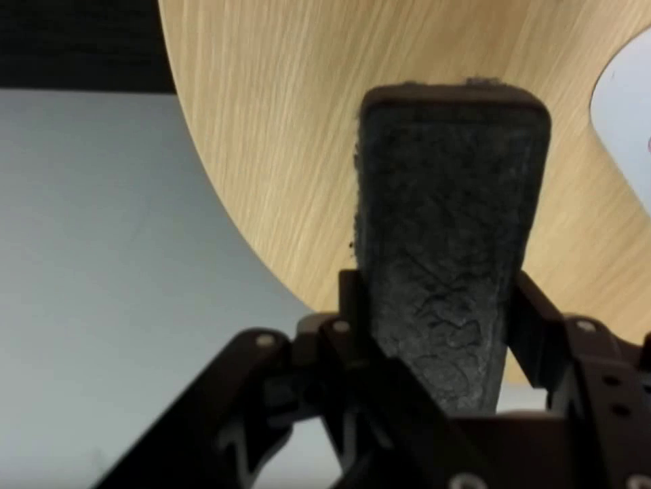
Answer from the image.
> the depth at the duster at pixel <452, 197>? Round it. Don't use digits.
five inches
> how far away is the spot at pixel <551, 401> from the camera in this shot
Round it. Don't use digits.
five inches
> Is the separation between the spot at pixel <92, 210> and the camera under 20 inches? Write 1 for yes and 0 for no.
0
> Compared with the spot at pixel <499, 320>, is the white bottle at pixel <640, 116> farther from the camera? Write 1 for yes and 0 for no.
1
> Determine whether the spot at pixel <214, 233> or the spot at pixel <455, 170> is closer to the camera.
the spot at pixel <455, 170>
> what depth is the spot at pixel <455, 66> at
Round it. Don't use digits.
eleven inches
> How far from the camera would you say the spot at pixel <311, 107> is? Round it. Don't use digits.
twelve inches
